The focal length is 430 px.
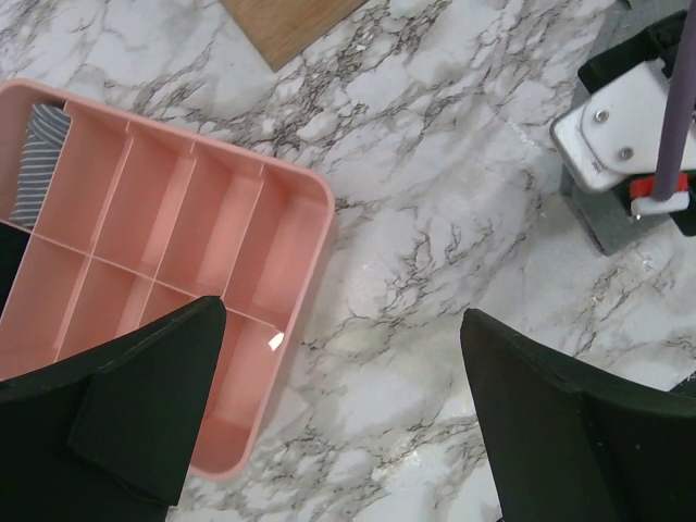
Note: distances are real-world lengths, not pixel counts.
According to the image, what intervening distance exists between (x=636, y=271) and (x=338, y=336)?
10.16 inches

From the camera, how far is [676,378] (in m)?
0.343

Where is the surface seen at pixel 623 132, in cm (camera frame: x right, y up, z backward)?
(11.9, 5.8, -18.3)

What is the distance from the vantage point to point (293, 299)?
387mm

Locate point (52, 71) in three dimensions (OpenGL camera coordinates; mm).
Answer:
(-310, 203, -438)

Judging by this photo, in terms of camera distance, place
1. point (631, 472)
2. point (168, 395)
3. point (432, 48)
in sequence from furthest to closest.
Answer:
point (432, 48) > point (168, 395) > point (631, 472)

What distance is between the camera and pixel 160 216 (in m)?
0.408

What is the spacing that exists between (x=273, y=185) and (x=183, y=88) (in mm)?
166

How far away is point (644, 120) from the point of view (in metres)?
0.180

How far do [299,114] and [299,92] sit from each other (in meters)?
0.021

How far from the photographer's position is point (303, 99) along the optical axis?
0.399 metres

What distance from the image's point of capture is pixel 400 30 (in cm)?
39.0

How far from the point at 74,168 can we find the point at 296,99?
206mm

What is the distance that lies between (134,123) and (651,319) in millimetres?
450

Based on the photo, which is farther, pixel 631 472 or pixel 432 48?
pixel 432 48

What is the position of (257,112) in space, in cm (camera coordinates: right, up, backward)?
(-8.9, 14.7, -40.5)

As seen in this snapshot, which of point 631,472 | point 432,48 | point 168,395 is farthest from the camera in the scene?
point 432,48

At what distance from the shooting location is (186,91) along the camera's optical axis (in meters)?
0.416

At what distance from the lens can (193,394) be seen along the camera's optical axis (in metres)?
0.127

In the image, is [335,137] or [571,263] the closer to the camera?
[571,263]

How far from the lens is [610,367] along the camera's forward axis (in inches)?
13.80

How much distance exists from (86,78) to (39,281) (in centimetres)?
21.4
